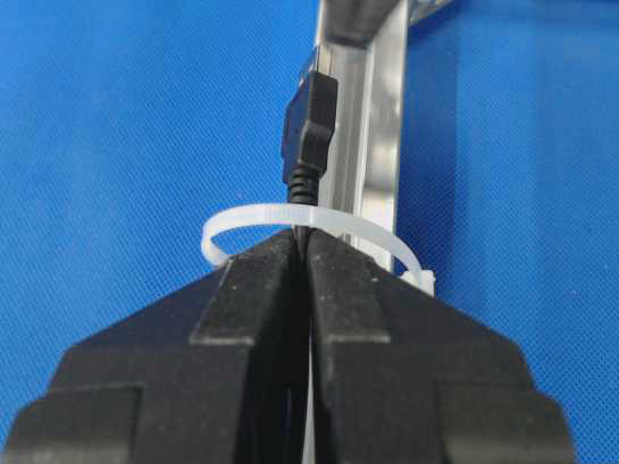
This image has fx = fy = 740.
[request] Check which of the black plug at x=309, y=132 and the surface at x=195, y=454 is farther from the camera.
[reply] the black plug at x=309, y=132
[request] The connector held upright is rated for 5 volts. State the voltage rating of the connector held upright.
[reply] 5 volts
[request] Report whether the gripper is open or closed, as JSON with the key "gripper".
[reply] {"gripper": "closed"}
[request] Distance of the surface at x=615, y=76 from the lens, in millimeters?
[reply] 269 mm
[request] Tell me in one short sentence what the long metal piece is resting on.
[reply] The long metal piece is on a blue textured surface.
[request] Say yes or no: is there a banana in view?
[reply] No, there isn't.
